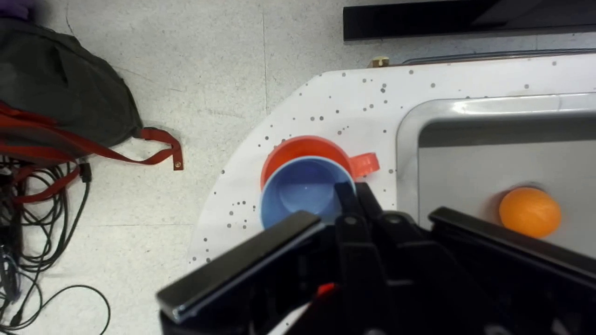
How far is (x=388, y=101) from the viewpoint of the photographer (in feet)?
0.774

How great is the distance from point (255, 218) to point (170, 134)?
63.7 cm

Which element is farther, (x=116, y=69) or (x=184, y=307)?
(x=116, y=69)

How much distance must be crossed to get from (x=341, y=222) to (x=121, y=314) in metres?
0.941

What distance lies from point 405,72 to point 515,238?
0.151 m

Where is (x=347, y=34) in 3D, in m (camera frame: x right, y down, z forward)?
(0.112, -0.300, 0.768)

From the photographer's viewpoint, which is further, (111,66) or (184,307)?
(111,66)

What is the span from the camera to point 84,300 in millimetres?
873

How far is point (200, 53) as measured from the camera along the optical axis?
0.805 metres

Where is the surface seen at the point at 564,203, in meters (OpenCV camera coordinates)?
(0.226, 0.030, 0.289)

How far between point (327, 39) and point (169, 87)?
1.280ft

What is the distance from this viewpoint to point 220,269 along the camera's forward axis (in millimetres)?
98

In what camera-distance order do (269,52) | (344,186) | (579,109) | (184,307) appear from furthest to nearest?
(269,52)
(579,109)
(344,186)
(184,307)

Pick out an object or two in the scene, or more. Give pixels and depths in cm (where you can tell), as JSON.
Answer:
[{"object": "orange cup", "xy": [302, 145], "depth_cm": 21.1}, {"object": "blue cup", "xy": [291, 193]}]

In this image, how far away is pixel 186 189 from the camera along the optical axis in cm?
83.1

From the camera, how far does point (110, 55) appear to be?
82.2 cm

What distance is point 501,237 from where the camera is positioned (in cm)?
11.3

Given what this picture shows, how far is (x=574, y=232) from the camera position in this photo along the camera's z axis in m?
0.289
